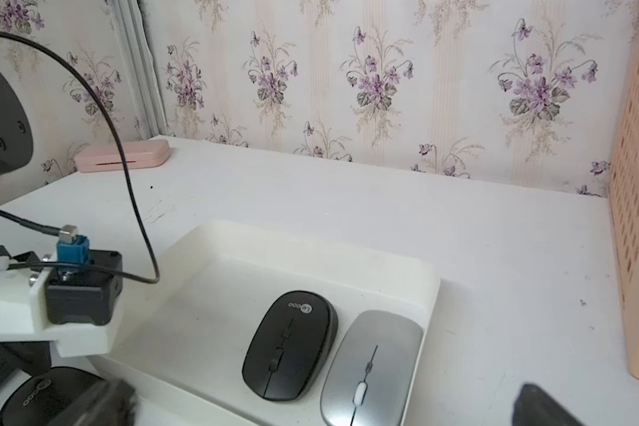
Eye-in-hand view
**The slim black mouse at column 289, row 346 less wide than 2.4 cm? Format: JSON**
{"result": false}

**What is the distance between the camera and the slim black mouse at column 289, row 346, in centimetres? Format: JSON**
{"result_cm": 31.0}

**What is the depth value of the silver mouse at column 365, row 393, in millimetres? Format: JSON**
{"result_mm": 274}

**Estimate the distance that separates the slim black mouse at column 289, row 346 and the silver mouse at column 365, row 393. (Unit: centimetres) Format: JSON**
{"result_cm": 6.6}

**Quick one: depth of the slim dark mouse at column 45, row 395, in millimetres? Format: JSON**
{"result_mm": 300}

